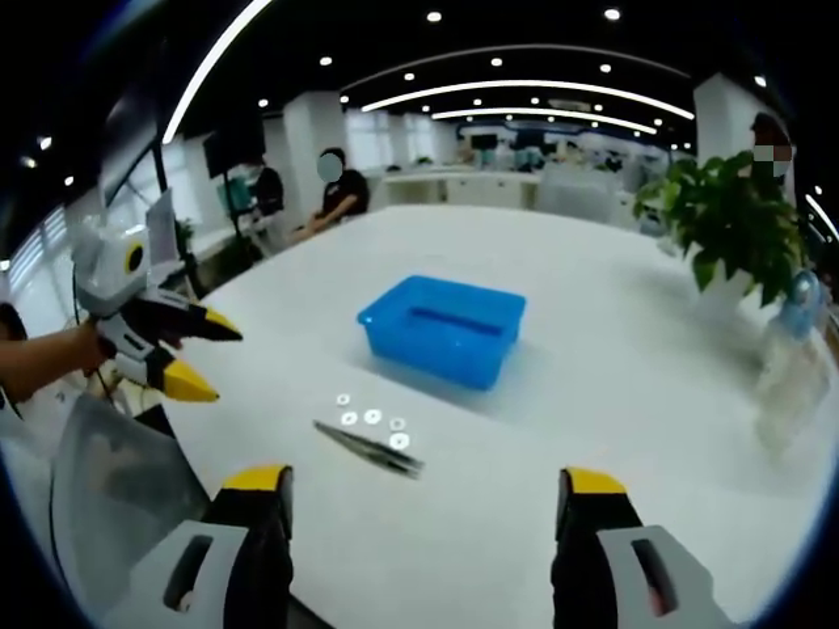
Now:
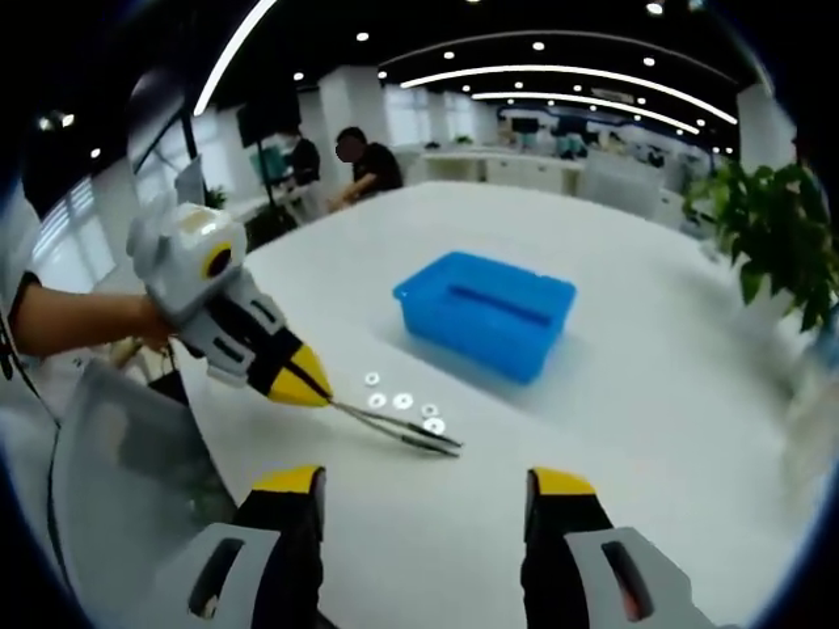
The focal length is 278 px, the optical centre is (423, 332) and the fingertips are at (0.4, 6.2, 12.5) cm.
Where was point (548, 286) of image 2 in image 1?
[500, 300]
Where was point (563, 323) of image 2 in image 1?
[517, 332]
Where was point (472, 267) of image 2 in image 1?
[430, 289]
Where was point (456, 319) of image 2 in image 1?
[417, 338]
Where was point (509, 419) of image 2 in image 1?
[474, 426]
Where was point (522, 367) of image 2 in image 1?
[479, 377]
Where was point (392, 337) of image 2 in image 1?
[360, 360]
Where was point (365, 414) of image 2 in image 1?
[337, 432]
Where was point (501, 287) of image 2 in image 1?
[457, 305]
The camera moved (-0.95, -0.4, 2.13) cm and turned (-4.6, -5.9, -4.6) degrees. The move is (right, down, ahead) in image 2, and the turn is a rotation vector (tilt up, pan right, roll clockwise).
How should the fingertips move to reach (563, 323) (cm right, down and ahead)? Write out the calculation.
Match in image 1: (517, 332)
Lens distortion: too large to triangulate
Depth ≈ 22.9 cm
Right of the camera ≈ 12.6 cm
Down from the camera ≈ -0.9 cm
From the fingertips = (right, down, depth) - fingertips = (12.6, -0.9, 22.9) - (0.4, 6.2, 12.5) = (12.2, -7.1, 10.4) cm
Is that point where the fingertips would close? no
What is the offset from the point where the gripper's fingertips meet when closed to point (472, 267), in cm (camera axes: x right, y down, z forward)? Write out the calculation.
Match in image 1: (430, 289)
Lens distortion: small
Without the rotation = (430, 289) rotated by (4.6, 5.9, 4.6) degrees = (464, 267)
Disparity in x = 464 - 472 = -8 px, too small to triangulate
Depth ≈ 34.3 cm
Right of the camera ≈ 6.3 cm
Down from the camera ≈ -8.2 cm
From the fingertips = (right, down, depth) - fingertips = (6.3, -8.2, 34.3) - (0.4, 6.2, 12.5) = (5.9, -14.4, 21.8) cm
Is that point where the fingertips would close? no
